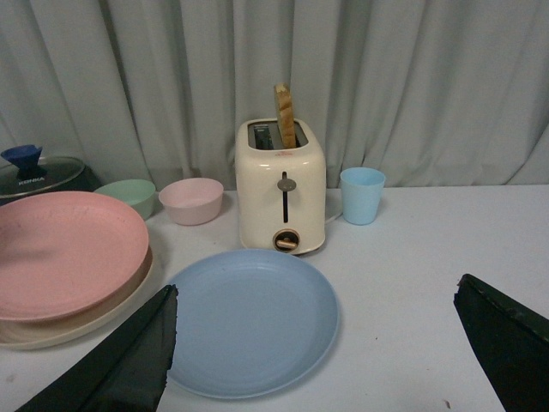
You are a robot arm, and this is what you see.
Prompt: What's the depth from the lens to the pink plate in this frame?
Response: 20.2 inches.

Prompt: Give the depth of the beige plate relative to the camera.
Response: 15.9 inches.

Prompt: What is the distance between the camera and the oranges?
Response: I can't tell, because I don't see any oranges.

